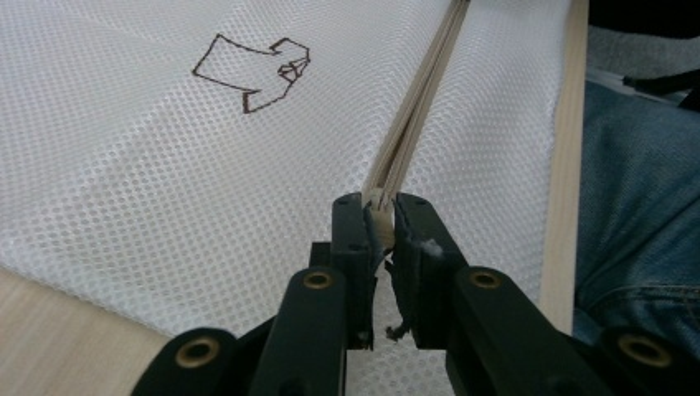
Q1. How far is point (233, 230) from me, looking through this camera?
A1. about 16.1 cm

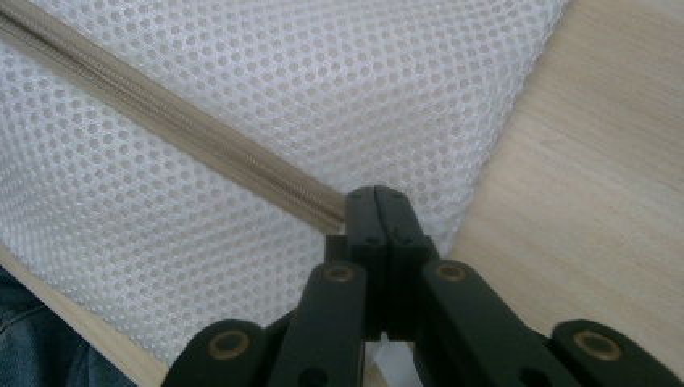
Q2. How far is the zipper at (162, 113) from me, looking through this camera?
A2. about 12.1 cm

